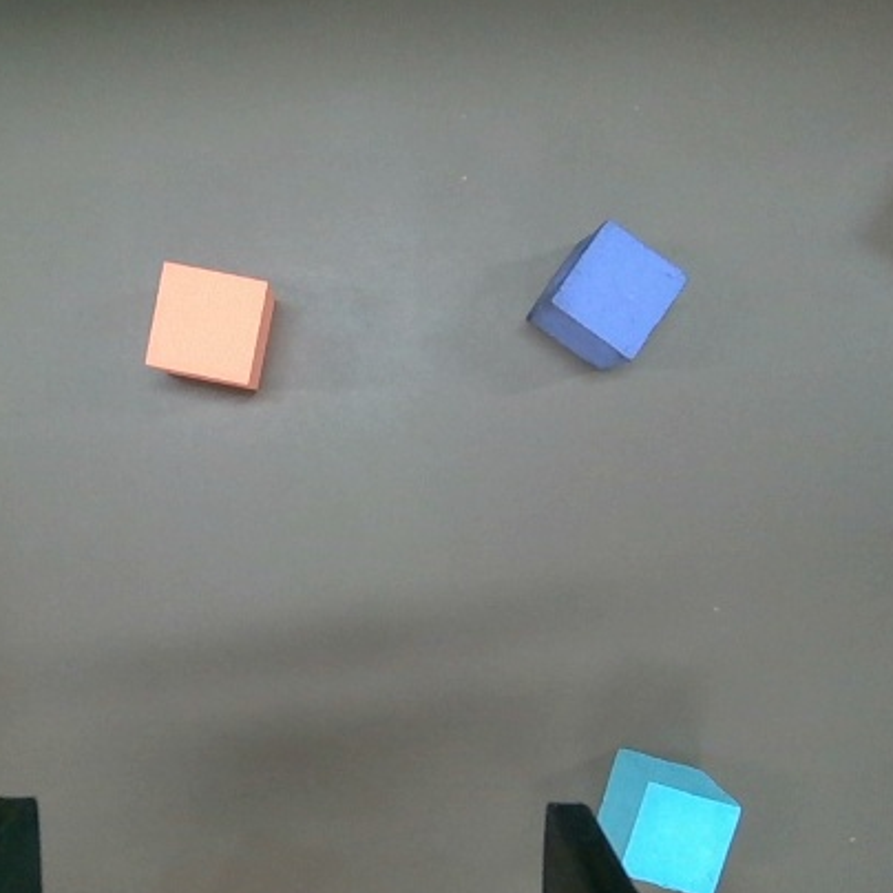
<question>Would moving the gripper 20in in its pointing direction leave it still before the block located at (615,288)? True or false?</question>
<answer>False.</answer>
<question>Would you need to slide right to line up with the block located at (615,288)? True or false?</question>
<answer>True.</answer>
